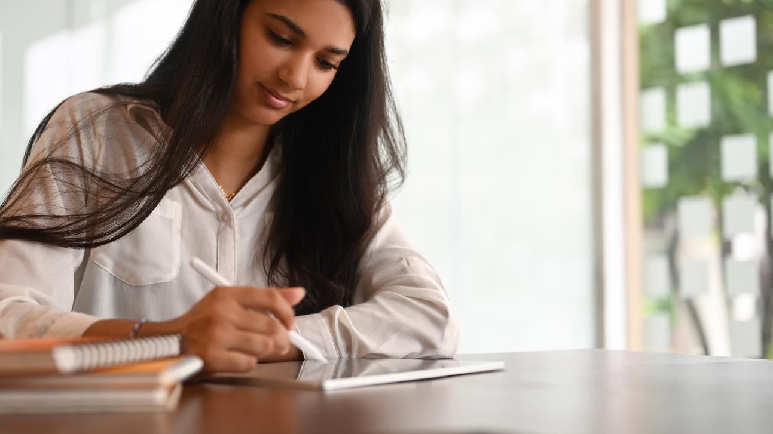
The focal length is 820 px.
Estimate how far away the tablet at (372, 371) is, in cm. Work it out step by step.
Opposite edges: (203, 381), (504, 366)
Physical span: about 35.8 cm
Span in pixels = sqrt((504 - 203)^2 + (381 - 366)^2) = 301 px
Depth = focal length * physical span / span in pixels = 820 * 35.8 / 301 = 97.5 cm
